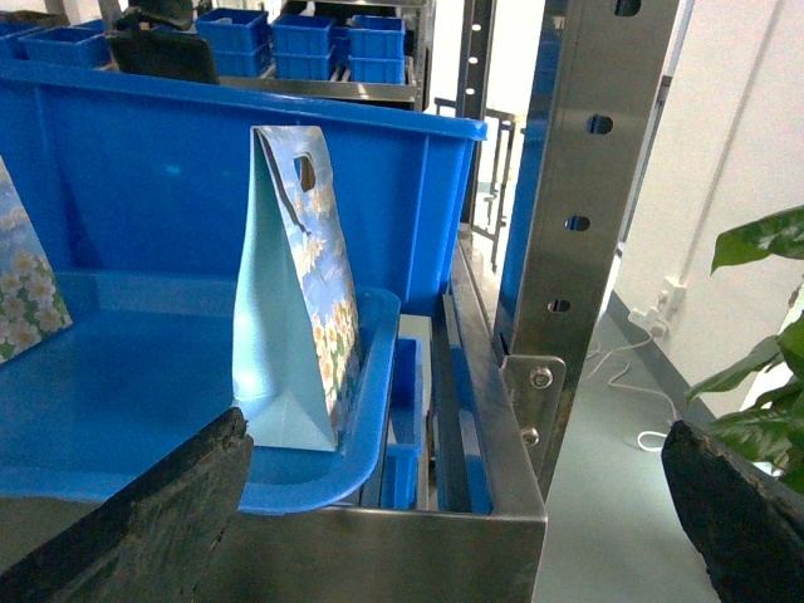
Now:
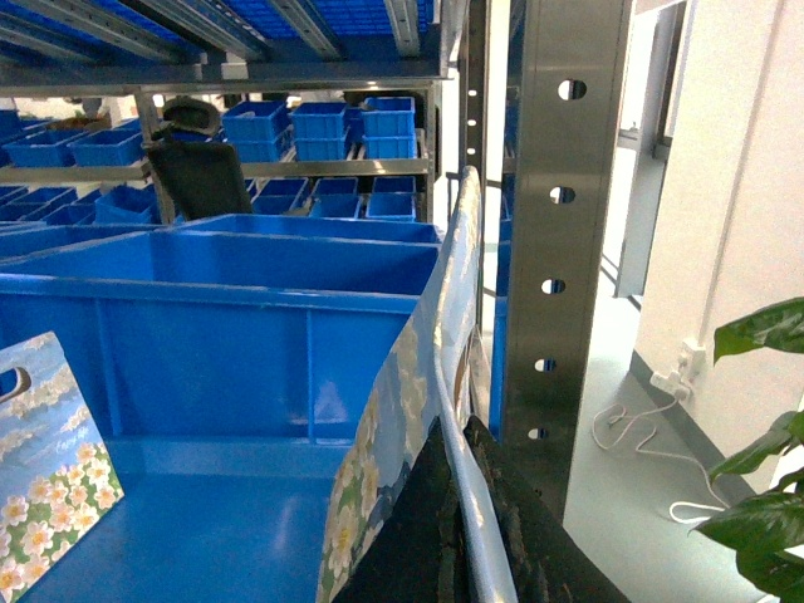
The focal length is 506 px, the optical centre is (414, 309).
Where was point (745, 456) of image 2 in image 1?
[726, 375]
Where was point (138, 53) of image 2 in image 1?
out of view
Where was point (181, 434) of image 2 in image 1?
[141, 270]
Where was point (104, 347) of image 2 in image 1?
[48, 153]
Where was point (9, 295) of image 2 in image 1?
out of view
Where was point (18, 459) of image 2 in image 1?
out of view
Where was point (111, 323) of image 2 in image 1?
[55, 123]
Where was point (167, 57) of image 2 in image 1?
out of view
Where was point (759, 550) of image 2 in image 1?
hidden
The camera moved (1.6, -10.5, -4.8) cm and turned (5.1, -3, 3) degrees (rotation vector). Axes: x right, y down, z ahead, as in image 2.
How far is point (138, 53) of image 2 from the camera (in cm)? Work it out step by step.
Same point in image 1: out of view, so can't triangulate
Depth ≈ 86.5 cm
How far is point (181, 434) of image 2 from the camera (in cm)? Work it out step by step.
Same point in image 1: (141, 270)
Lens distortion: small
With the camera's turn undone = (141, 270) rotated by (-5.1, 3, -3) degrees = (174, 329)
Shift in y = 329 − 434 = -105 px
Pixels from centre = 329 − 309 = 20 px
Depth = (focal length × move down − pixels from centre × move ahead) / shift = (506 × (-10.5) − 20 × (-4.8)) / (-105) = (-5313 − (-96)) / (-105) = -5217 / (-105) = 49.7 cm
